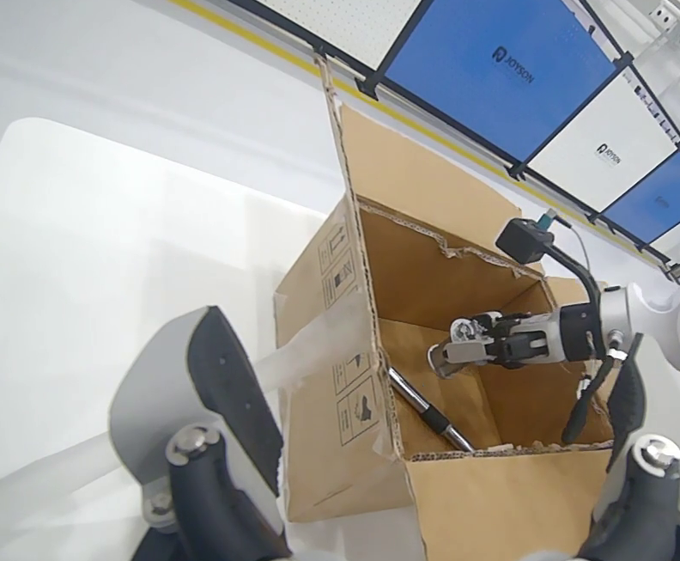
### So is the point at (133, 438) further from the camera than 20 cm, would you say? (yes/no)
No.

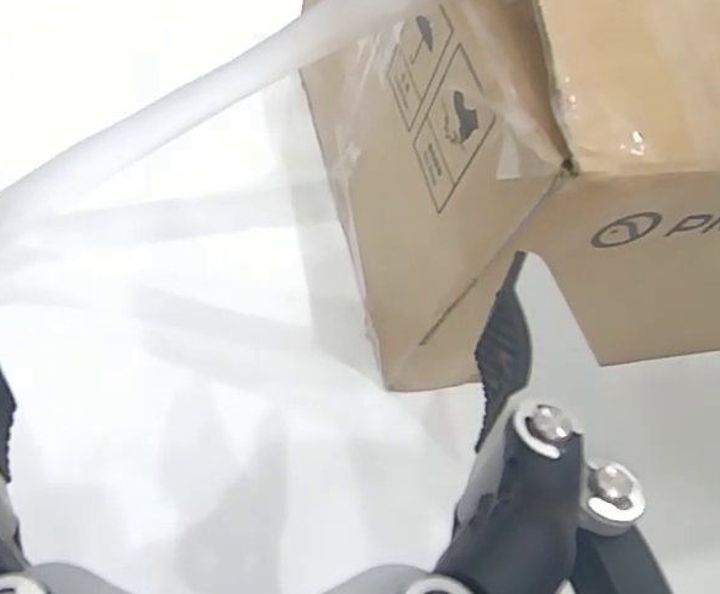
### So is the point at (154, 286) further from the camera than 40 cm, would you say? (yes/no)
No.

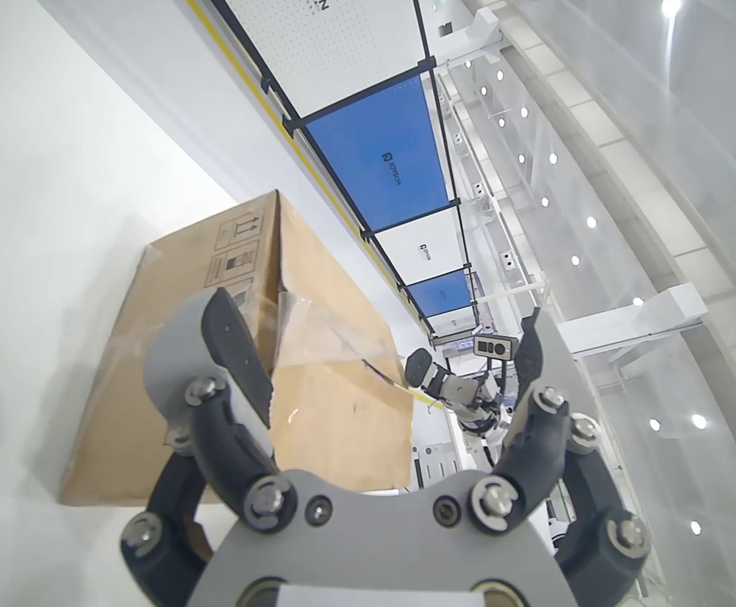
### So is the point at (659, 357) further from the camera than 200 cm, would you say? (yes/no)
Yes.

